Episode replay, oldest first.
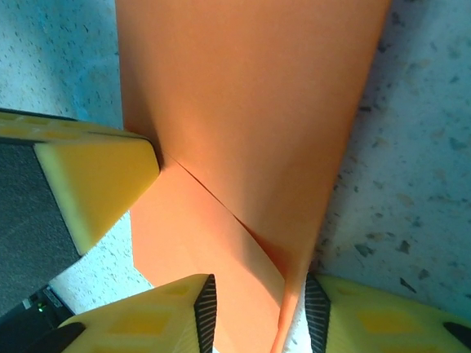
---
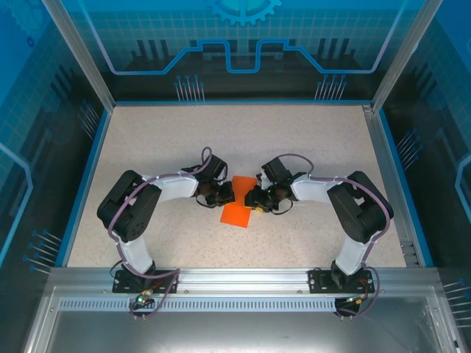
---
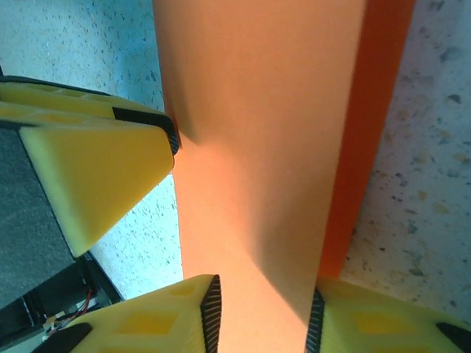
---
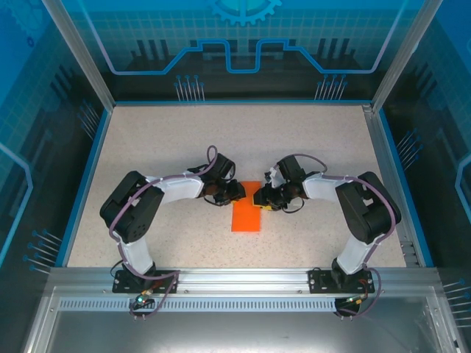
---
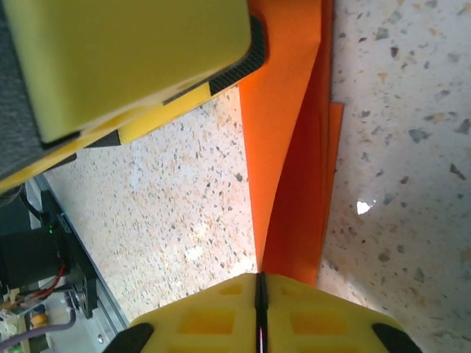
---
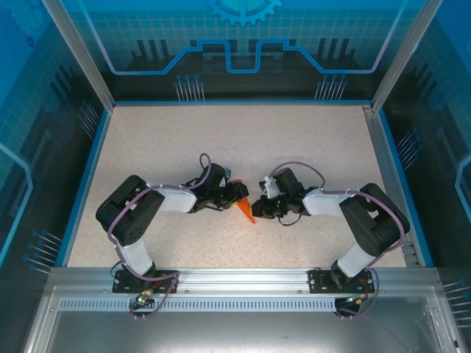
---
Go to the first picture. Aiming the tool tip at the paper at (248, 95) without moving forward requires 3 millimetres left and 54 millimetres up.
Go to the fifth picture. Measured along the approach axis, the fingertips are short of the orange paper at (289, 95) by 30 millimetres.
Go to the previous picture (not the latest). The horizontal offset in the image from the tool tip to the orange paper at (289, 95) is 8 millimetres right.
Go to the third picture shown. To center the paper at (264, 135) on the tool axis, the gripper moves 0 millimetres right and 44 millimetres up.
